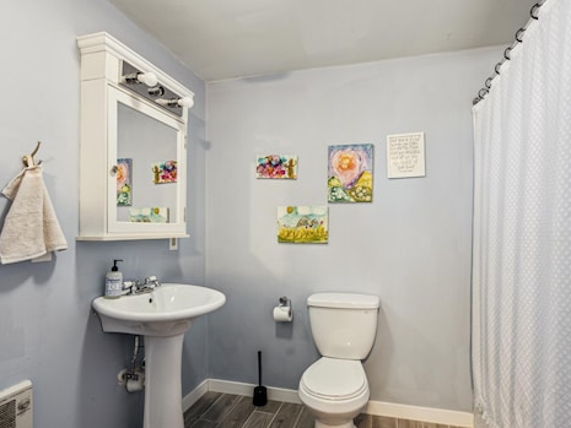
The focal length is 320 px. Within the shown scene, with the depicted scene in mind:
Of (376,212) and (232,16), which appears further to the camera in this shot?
(376,212)

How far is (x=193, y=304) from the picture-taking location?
174 cm

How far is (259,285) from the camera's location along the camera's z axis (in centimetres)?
235

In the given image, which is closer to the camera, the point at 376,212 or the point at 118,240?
the point at 118,240

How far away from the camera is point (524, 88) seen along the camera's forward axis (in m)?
1.27

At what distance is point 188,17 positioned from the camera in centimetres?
178

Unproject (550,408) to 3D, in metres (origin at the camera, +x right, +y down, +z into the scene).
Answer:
(0.84, 0.62, 0.98)

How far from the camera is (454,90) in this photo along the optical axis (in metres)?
2.04

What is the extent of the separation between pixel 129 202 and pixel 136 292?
47 cm

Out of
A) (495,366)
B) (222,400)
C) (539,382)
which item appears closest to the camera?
(539,382)

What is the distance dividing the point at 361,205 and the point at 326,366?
1.03 metres

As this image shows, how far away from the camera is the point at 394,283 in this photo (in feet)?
6.83

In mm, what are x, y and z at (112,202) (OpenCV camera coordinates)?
(-779, -47, 1477)

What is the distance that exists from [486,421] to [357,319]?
80 centimetres

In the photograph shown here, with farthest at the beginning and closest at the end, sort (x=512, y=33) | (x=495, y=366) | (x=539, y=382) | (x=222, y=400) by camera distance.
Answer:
(x=222, y=400) > (x=512, y=33) > (x=495, y=366) > (x=539, y=382)

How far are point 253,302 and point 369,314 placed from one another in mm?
845

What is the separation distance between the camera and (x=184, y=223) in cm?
201

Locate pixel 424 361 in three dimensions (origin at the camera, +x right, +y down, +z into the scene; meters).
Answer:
(0.89, 0.95, 2.03)

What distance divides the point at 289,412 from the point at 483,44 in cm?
264

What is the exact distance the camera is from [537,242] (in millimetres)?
1141

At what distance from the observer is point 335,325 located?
78.8 inches

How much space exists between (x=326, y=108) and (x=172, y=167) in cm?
110

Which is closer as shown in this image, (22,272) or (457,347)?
(22,272)
